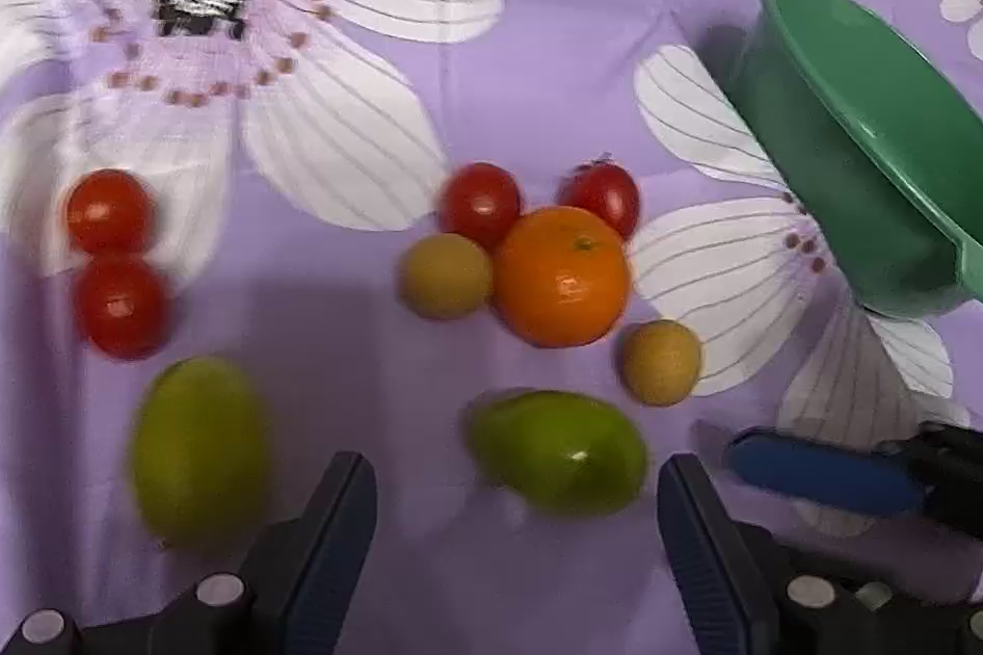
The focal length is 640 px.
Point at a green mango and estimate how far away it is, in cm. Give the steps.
Pixel: (566, 450)
Edge pixels: (548, 513), (563, 392)
Apparent span = √((563 − 548)² + (513 − 392)²) = 122 px
Real span ≈ 3.1 cm
Depth = focal length × real span / apparent span = 640 × 3.1 / 122 = 16.3 cm
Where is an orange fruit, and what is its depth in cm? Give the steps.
Pixel: (561, 262)
Edge pixels: (561, 206), (561, 346)
Apparent span = 346 − 206 = 140 px
Real span ≈ 4.1 cm
Depth = focal length × real span / apparent span = 640 × 4.1 / 140 = 18.7 cm
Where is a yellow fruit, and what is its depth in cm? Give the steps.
Pixel: (446, 277)
Edge pixels: (398, 277), (492, 277)
Apparent span = 492 − 398 = 94 px
Real span ≈ 2.7 cm
Depth = focal length × real span / apparent span = 640 × 2.7 / 94 = 18.4 cm
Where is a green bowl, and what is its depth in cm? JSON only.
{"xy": [925, 215], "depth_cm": 20.9}
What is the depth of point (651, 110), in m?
0.263
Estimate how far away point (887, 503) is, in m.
0.152
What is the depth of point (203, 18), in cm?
18.4
